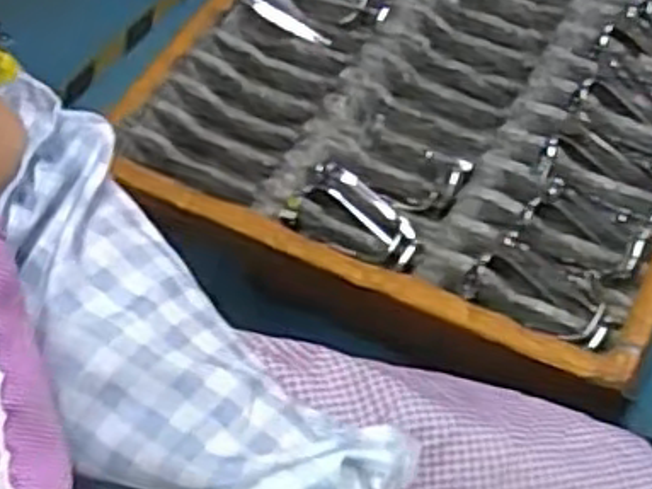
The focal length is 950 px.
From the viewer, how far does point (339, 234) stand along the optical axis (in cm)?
86.1

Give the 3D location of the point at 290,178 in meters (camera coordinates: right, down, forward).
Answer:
(-0.030, -0.061, 0.875)

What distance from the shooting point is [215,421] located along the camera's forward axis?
374 mm

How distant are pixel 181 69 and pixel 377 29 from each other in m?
0.20

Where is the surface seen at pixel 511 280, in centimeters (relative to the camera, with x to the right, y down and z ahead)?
(15.8, 3.1, 80.3)

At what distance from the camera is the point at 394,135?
917mm

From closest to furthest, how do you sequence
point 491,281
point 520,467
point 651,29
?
point 520,467, point 491,281, point 651,29

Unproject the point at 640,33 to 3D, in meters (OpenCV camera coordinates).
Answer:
(0.306, -0.206, 0.885)

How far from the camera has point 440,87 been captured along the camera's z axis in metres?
0.93

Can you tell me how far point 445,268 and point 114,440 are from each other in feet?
1.50

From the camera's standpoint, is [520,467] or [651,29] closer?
[520,467]

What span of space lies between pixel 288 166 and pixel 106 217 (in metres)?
0.47

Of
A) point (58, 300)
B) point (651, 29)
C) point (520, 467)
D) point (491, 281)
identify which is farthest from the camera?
point (651, 29)

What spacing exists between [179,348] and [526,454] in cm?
25.8

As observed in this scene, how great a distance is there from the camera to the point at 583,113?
84.1cm

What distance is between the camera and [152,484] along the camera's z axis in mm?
371

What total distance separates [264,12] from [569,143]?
1.217 feet

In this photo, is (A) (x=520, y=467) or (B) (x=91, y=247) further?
(A) (x=520, y=467)

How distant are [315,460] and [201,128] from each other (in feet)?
2.14

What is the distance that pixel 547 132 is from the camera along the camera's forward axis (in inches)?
33.67

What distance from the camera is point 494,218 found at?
810mm

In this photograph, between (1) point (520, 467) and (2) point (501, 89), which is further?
(2) point (501, 89)

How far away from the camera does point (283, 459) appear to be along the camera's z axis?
1.183 ft
